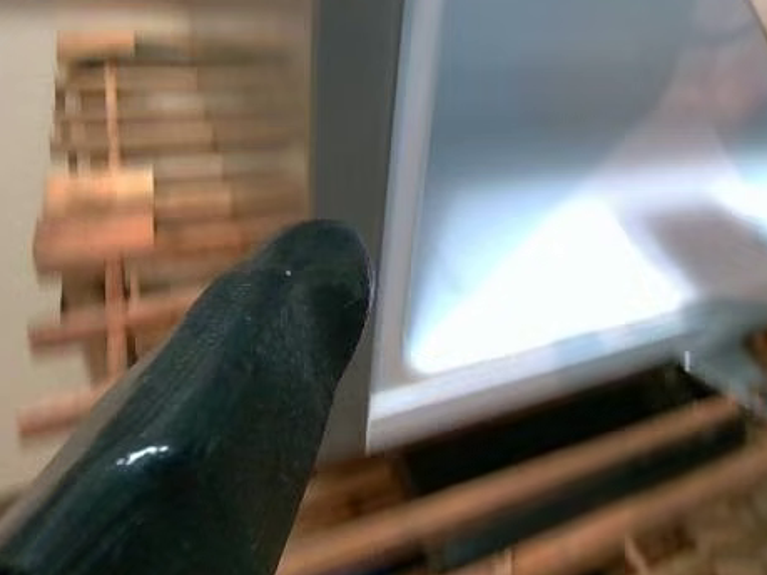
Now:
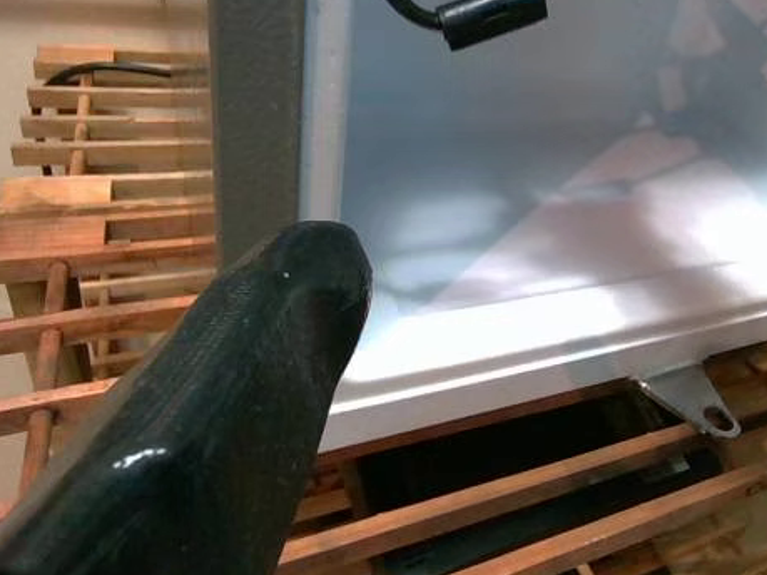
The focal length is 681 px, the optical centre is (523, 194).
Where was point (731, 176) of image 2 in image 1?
[756, 147]
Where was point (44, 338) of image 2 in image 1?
[112, 338]
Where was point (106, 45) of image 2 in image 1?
[124, 31]
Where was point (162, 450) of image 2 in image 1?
on the gripper
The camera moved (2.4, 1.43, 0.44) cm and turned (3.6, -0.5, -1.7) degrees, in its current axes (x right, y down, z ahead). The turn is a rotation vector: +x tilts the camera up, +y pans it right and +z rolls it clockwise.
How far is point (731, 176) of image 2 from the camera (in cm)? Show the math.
In image 1: (756, 147)
Lens distortion: small
Without the rotation = (756, 147) rotated by (-3.6, 0.5, 1.7) degrees = (763, 197)
Shift in x = 763 - 731 = 32 px
Pixels from centre = 763 - 523 = 240 px
Depth = (focal length × move right - pixels from centre × move ahead) / shift = (681 × 2.4 - 240 × 0.44) / 32 = (1634.4 - 105.6) / 32 = 1528.8 / 32 = 47.8 cm
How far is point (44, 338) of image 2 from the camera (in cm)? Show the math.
In image 1: (112, 338)
Lens distortion: small
Without the rotation = (112, 338) rotated by (-3.6, 0.5, 1.7) degrees = (109, 370)
Shift in x = 109 - 44 = 65 px
Pixels from centre = 109 - 523 = -414 px
Depth = (focal length × move right - pixels from centre × move ahead) / shift = (681 × 2.4 - (-414) × 0.44) / 65 = (1634.4 - (-182.16)) / 65 = 1816.56 / 65 = 27.9 cm
